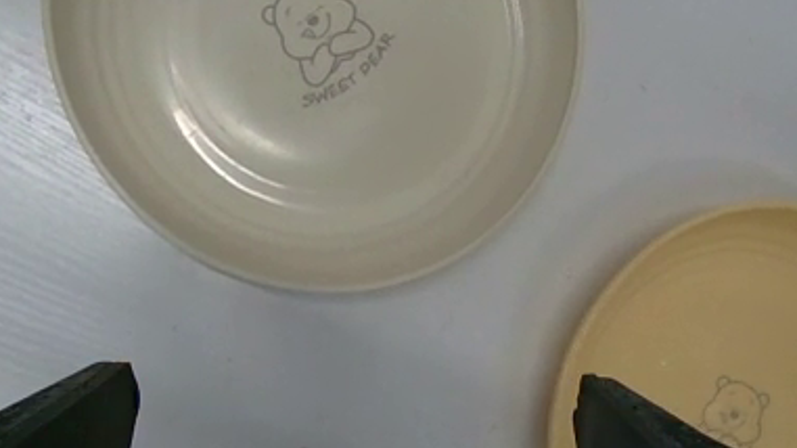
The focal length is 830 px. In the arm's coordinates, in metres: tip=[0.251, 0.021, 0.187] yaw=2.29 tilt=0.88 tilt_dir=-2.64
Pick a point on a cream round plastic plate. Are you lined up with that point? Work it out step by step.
Cream round plastic plate: at (314, 28)
Spot straight below the gripper: (253, 325)
Offset right in the picture ≈ 0.023 m
Offset up in the picture ≈ 0.116 m
Picture right, in the arm's axes = (cos(yaw), sin(yaw)) = (cos(2.29), sin(2.29)) = (-0.659, 0.752)
Picture up, in the arm's axes = (-sin(yaw), cos(yaw)) = (-0.752, -0.659)
Move = offset right × picture right + offset up × picture up = 0.023 × (-0.659, 0.752) + 0.116 × (-0.752, -0.659) = (-0.102, -0.059) m
New position = tip + move = (0.251, 0.021) + (-0.102, -0.059) = (0.149, -0.038) m
Distance to move = √((-0.102)² + (-0.059)²) = 0.118 m
Lined up (within 0.02 m)? 0.118 ≥ 0.02, so no
